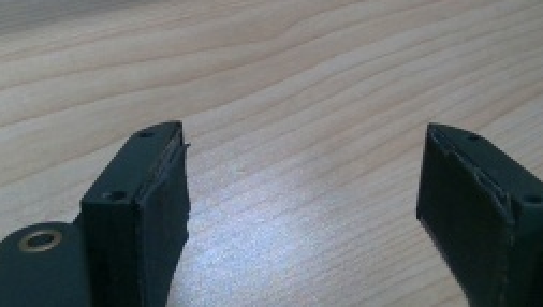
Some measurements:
In this picture, how far from the camera is the point at (x=468, y=164)? Answer: 8.7 centimetres
In this picture, how far from the camera is the point at (x=226, y=48)? Answer: 17.7 centimetres
In this picture, how far from the camera is the point at (x=432, y=144)? Answer: 10.0 centimetres
In this picture, how far from the camera is the point at (x=222, y=76)? Answer: 16.9 centimetres
In this picture, how far from the camera is the point at (x=258, y=159)? Answer: 15.3 centimetres
In this picture, how far from the camera is the point at (x=505, y=280)? Answer: 7.7 centimetres
